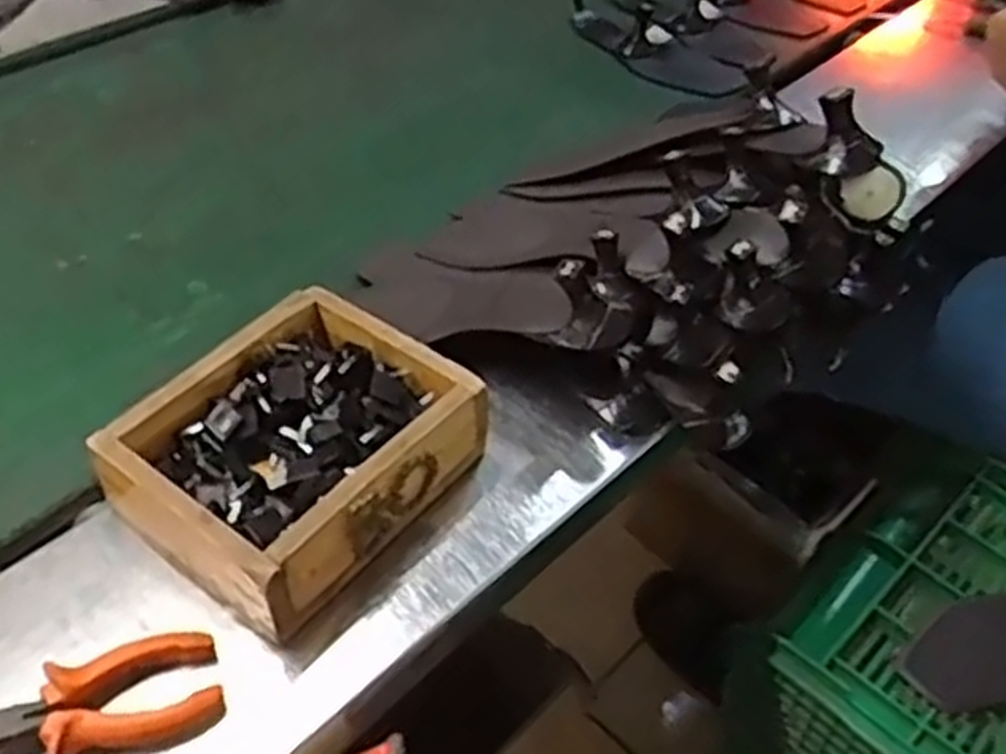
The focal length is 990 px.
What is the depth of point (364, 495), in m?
0.560
